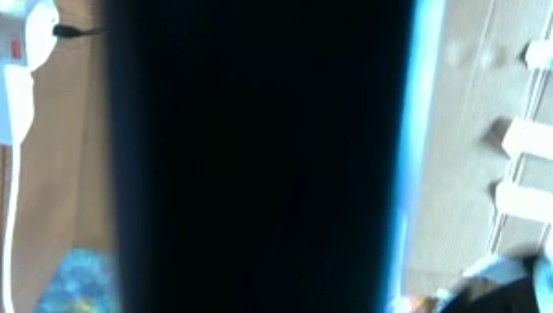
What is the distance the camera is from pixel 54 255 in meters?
0.890

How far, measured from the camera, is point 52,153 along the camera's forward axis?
0.789 m

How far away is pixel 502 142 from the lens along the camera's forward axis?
106.2 cm

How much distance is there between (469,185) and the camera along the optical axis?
1081 mm

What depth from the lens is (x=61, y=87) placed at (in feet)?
2.570

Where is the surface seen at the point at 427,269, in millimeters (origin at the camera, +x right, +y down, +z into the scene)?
(276, 209, 1124)

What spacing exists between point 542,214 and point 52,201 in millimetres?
848

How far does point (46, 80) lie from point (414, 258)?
2.375 feet

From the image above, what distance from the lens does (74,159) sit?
0.923m

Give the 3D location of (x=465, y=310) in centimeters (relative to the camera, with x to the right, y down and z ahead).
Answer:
(7.9, 6.4, 25.5)

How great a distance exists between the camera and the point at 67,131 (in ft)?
2.804

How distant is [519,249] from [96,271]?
0.776m

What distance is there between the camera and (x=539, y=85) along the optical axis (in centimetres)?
103.9

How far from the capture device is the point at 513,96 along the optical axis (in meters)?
1.041

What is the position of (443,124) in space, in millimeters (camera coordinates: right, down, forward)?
(284, -55, 1044)
